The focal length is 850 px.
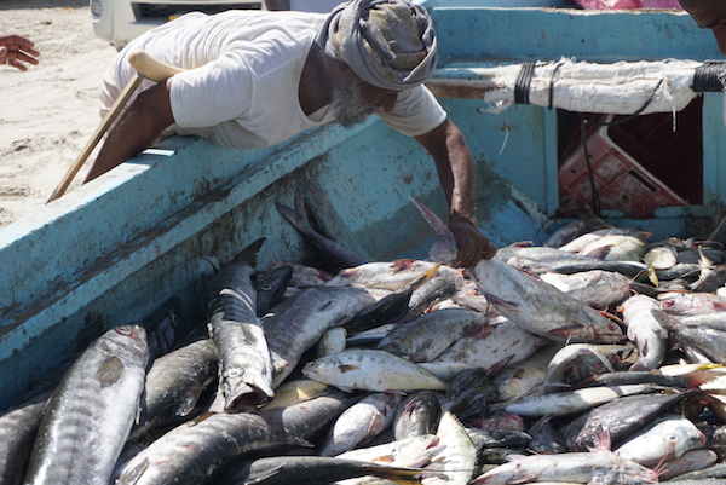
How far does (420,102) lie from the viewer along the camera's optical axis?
4.62 meters

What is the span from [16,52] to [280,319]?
299 centimetres

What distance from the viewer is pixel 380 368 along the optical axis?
3703 mm

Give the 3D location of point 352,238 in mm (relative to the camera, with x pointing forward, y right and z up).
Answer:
(5219, -63, 22)

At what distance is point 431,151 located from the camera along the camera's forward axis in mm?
4809

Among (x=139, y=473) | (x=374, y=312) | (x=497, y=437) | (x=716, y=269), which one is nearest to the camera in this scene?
(x=139, y=473)

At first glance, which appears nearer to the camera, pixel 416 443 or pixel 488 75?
pixel 416 443

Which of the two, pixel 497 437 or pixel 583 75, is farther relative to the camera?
pixel 583 75

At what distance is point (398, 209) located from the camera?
5.73 meters

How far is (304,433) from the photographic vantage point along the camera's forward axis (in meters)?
3.39

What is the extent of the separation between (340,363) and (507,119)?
3.00m

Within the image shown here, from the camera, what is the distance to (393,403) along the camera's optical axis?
12.1 feet

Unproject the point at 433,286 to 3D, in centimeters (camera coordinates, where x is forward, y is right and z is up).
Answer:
(449, 37, -23)

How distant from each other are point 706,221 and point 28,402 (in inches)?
175

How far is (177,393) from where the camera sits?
10.9 ft

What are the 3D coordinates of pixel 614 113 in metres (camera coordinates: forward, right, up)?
(5.45, 1.60, 0.83)

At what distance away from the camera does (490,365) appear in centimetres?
402

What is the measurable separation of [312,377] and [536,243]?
9.06ft

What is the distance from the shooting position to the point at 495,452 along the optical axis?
3355 millimetres

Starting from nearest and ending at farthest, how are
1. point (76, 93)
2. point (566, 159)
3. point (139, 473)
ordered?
1. point (139, 473)
2. point (566, 159)
3. point (76, 93)

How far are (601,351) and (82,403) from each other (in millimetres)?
2293

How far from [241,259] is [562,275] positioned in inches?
70.1

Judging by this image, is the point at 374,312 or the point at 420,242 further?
the point at 420,242
